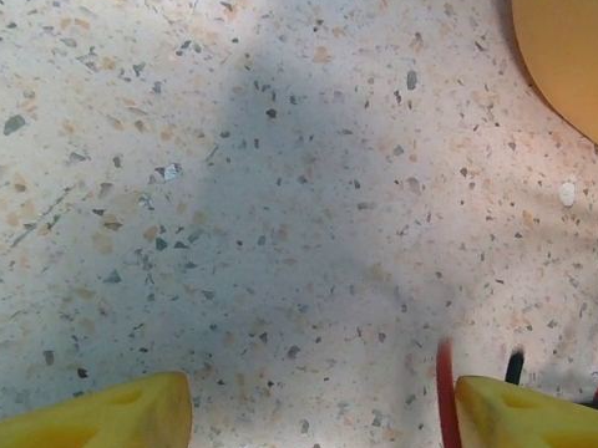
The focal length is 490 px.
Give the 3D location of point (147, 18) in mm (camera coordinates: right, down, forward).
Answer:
(-33, -45, 107)

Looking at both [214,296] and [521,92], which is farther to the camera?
[521,92]

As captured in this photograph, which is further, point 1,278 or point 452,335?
point 452,335

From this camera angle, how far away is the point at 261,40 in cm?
11.6

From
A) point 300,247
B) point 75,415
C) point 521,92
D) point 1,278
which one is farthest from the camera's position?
point 521,92

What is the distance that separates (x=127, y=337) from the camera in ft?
0.341

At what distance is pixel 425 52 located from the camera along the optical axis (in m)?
0.131

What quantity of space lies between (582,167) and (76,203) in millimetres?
145

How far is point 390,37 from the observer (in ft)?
0.420

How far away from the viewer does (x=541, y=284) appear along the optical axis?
143mm

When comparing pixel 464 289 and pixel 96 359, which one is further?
pixel 464 289

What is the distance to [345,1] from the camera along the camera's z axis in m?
0.124

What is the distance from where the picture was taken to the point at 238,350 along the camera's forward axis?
0.112 m

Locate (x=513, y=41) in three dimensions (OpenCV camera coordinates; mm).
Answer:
(64, -55, 142)

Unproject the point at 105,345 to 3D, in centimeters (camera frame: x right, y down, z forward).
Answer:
(-4.0, 2.5, 10.2)

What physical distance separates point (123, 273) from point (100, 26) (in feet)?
0.173

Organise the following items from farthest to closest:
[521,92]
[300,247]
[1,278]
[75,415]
[521,92] → [300,247] → [1,278] → [75,415]

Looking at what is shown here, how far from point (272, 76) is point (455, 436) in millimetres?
88

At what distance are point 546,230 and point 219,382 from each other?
0.105 meters

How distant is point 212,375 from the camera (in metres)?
0.109

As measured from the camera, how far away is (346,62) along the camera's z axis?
12.3cm

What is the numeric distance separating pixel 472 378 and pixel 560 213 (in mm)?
83

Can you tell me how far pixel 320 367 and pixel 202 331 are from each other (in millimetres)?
30
